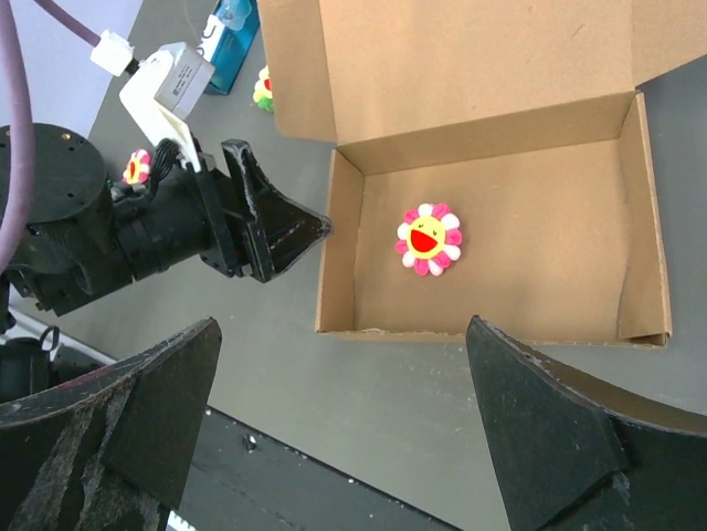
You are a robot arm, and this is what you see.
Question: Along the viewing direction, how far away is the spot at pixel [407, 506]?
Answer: ~0.373 m

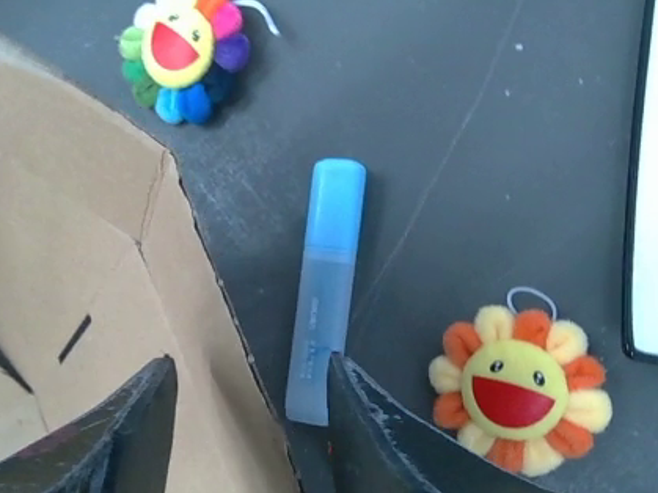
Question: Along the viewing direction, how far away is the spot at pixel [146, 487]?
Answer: ~0.113 m

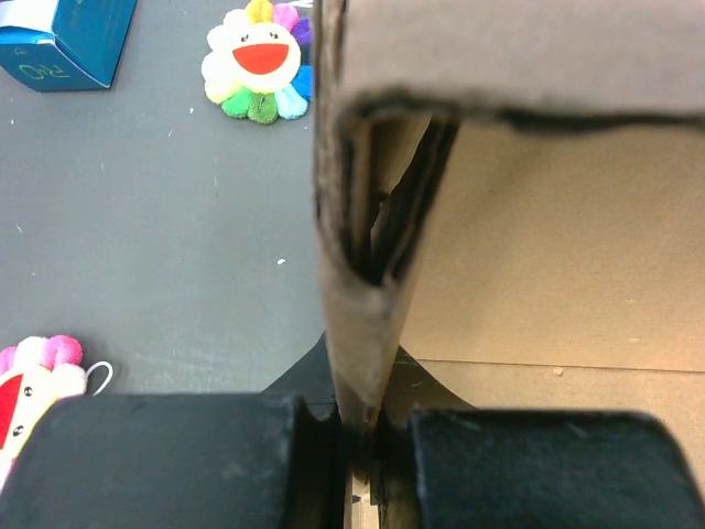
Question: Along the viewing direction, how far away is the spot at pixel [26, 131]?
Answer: ~0.244 m

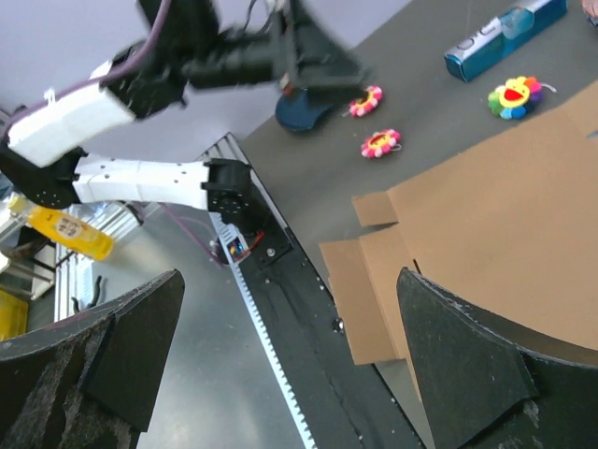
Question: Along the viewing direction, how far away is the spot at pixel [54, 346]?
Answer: ~0.074 m

